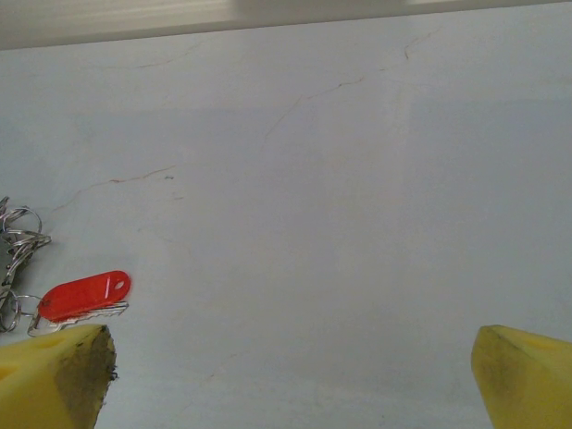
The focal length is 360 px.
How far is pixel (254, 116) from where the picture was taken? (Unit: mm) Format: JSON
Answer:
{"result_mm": 284}
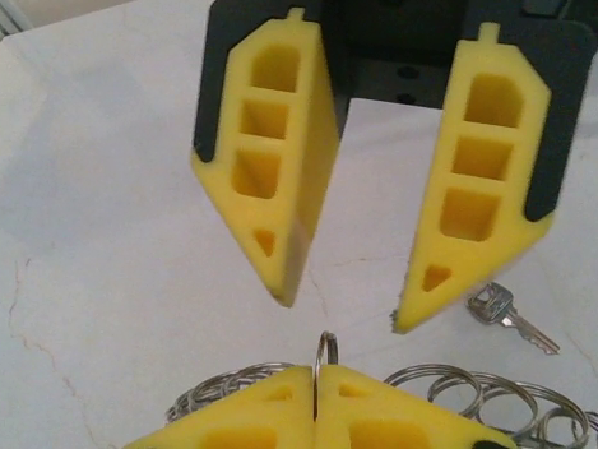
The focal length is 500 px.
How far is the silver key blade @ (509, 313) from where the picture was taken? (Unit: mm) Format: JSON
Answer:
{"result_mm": 277}
